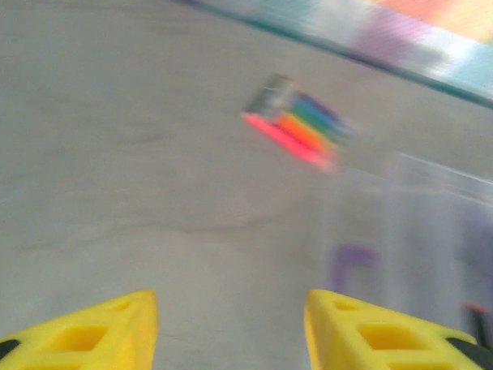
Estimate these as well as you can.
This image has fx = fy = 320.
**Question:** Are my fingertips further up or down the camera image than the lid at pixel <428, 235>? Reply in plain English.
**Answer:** In the camera image, the fingertips appear further down.

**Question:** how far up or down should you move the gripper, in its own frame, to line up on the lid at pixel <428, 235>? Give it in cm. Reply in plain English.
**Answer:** The up/down move of the end effector in its own frame that lines it up with the lid at pixel <428, 235> is 16.6 cm down.

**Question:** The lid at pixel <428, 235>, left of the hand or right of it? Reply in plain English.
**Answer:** In the photo, the lid at pixel <428, 235> is found to the right of the gripper.

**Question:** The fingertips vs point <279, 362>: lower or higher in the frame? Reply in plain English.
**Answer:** In the frame, the fingertips appear higher than point <279, 362>.

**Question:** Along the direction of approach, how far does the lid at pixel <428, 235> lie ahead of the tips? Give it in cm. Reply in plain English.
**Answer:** The forward offset of the lid at pixel <428, 235> from the gripper's fingertips along the approach axis is 27.6 cm.

